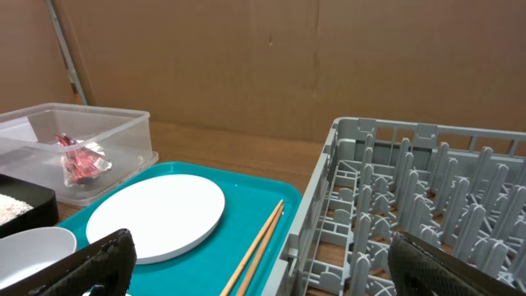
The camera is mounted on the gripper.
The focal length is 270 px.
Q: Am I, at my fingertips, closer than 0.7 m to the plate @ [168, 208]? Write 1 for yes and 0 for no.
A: 1
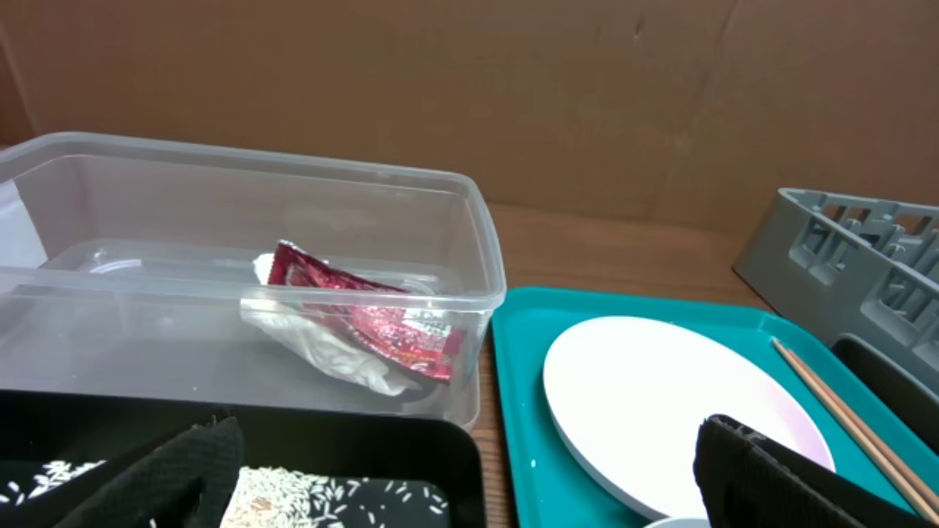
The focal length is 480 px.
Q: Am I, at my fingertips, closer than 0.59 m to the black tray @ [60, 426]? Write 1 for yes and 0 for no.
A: 1
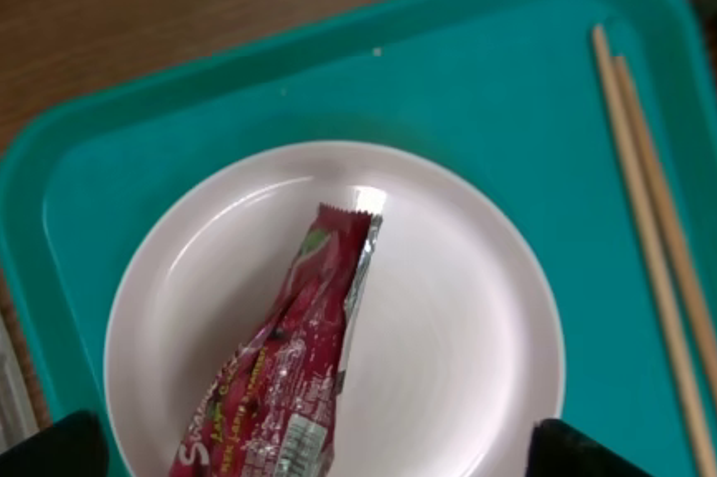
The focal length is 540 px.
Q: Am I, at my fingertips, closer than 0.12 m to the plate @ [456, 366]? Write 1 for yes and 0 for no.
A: 0
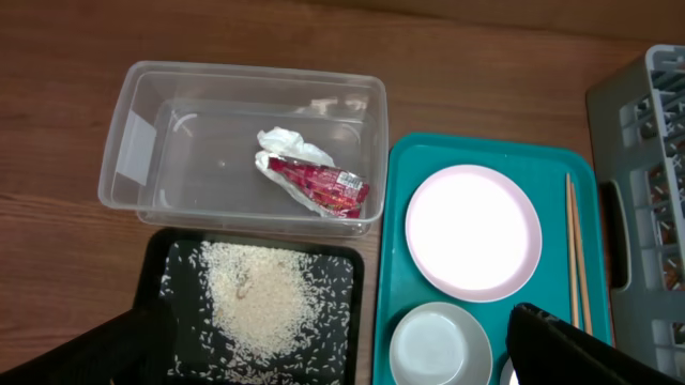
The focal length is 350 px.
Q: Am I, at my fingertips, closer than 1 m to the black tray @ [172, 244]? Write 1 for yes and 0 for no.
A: 1
